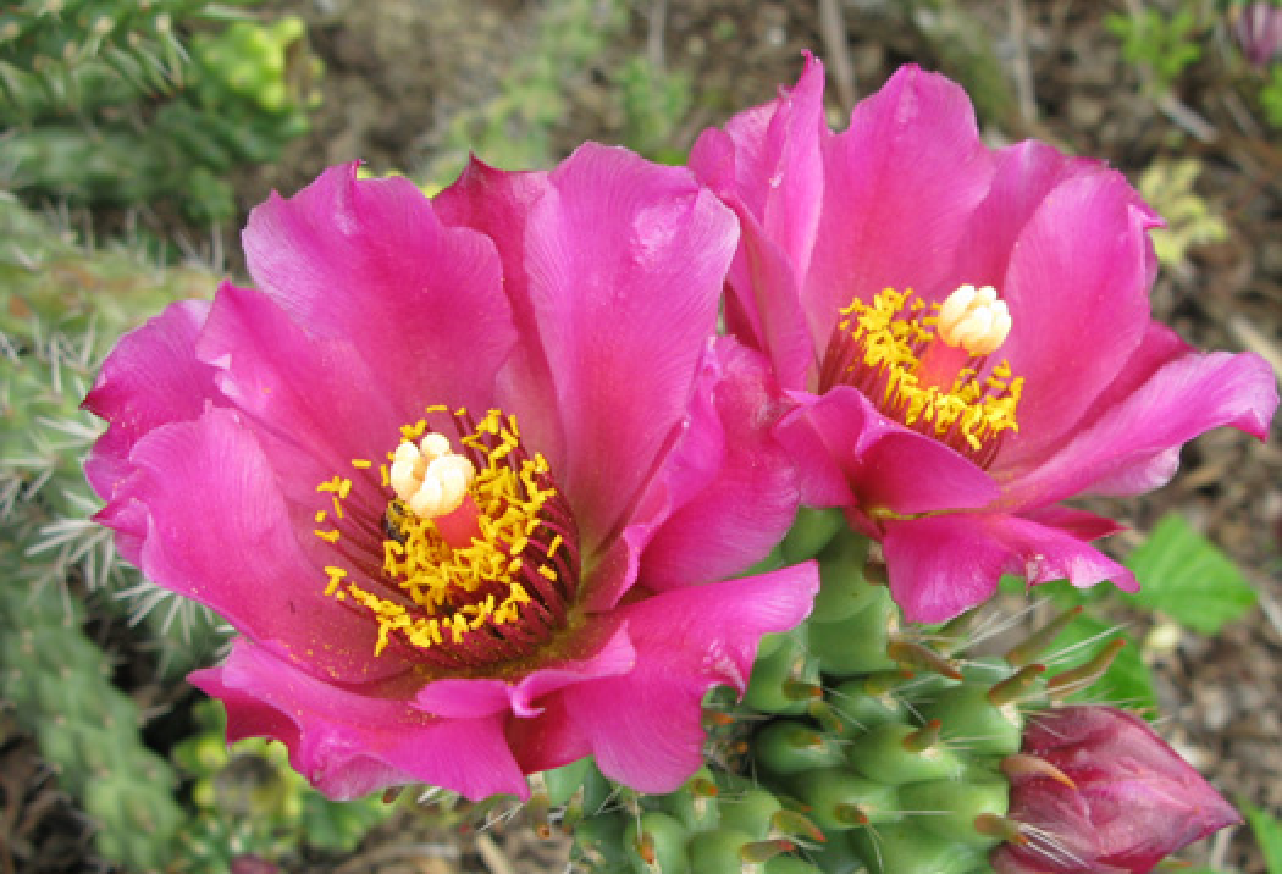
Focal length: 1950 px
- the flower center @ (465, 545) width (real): 26 mm
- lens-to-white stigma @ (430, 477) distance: 186 mm
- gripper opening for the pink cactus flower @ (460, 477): 67 mm
